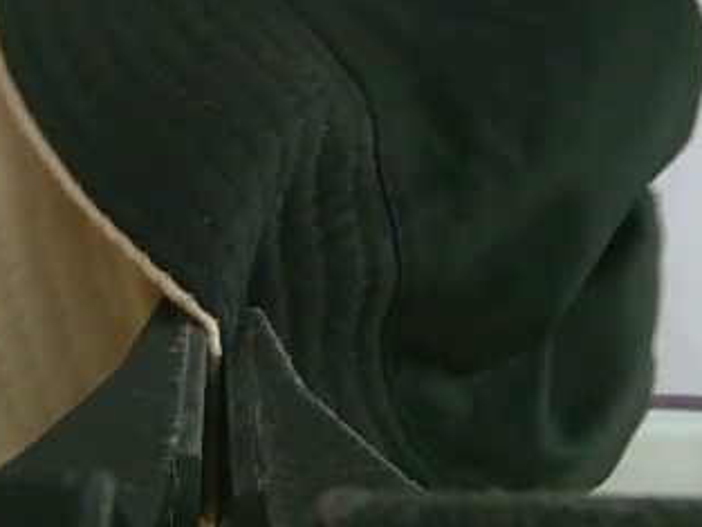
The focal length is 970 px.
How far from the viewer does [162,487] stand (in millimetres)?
77

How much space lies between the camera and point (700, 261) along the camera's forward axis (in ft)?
2.584

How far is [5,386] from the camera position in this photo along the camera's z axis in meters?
0.129

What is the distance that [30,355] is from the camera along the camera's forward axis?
0.430 feet

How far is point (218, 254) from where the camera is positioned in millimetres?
133

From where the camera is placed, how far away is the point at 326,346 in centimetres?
15.7

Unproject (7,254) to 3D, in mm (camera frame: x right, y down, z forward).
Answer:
(-48, -1, 131)

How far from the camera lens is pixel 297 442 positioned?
91 mm

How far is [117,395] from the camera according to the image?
3.94 inches

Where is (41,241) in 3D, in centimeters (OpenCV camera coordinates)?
(-4.4, -0.3, 13.4)

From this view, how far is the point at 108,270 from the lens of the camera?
0.139 m

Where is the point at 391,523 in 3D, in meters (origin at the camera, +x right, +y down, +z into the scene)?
(0.001, 0.009, 0.036)
